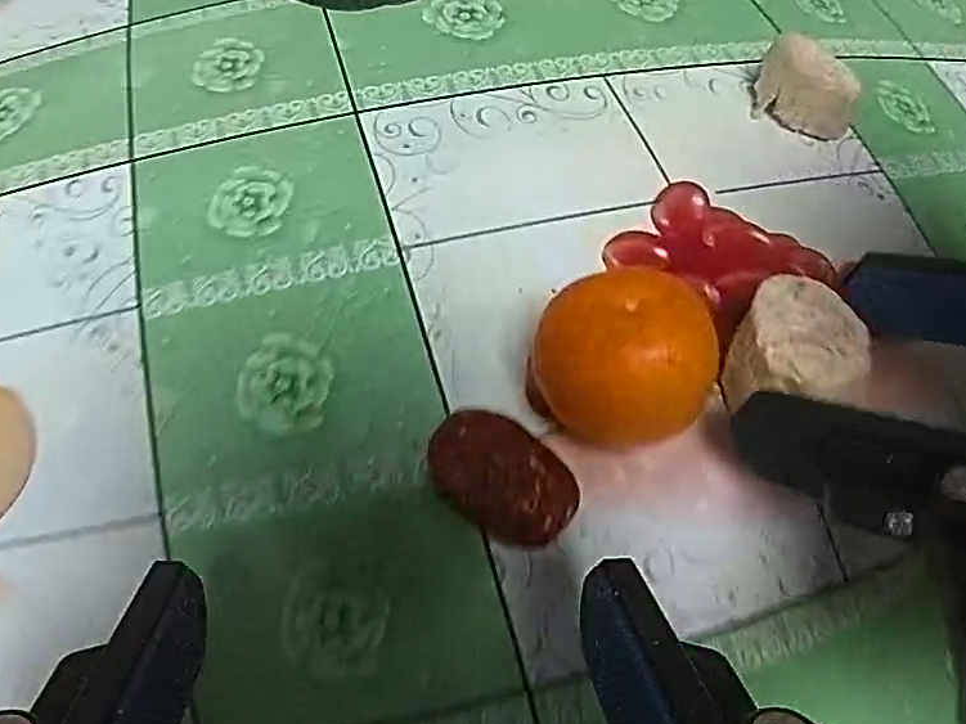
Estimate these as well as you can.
From the camera, which is not to the left of the other, the red date at 504,473 or the beige round chunk at 798,342? Answer: the beige round chunk
To make the red date at 504,473 bump the beige round chunk at 798,342 by a sideways shove, should the shove go rightward or leftward, as the camera sees it? Answer: rightward
In OpenGL-style texture coordinates with v = 0 at the bottom of the image, which has the smaller v, the red date at 504,473 or the beige round chunk at 798,342? Answer: the red date
Would the red date at 504,473 have a bigger row number than the beige round chunk at 798,342 in an image array where row 0 is the top? Answer: yes
